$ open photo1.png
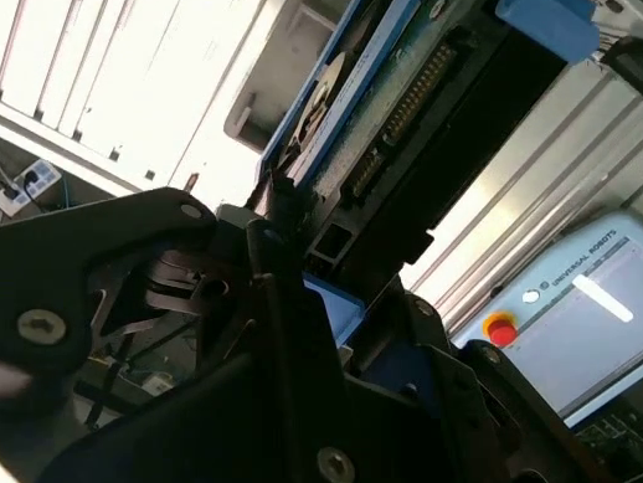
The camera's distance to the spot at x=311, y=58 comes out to 44.2cm.
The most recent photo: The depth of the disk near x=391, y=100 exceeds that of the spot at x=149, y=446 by 5.3cm.
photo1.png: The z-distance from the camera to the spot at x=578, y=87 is 47.5cm.
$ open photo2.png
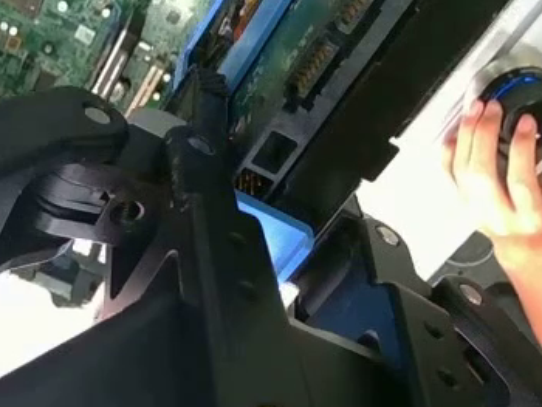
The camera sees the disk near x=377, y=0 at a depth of 11.1cm.
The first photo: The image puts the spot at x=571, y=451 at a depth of 9.8cm.
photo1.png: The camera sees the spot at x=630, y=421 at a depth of 187.3cm.
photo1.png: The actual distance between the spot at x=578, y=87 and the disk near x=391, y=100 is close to 43.9cm.
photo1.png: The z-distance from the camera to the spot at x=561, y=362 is 60.5cm.
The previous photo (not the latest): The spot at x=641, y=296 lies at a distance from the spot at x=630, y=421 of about 165.3cm.
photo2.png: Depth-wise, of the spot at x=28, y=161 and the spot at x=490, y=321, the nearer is the spot at x=28, y=161.
